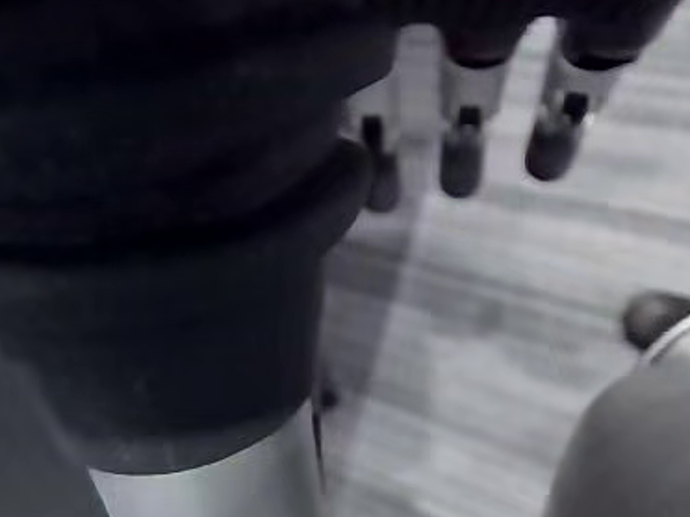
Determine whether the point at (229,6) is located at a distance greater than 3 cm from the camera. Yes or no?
Yes.
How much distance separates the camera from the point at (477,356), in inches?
Roughly 23.2 in.
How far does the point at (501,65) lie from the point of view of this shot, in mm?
145 mm from the camera.
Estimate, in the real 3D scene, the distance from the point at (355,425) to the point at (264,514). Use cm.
Estimated: 59.6 cm.
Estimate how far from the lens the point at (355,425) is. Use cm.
Around 65.0 cm.
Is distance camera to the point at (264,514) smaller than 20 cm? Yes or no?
Yes.
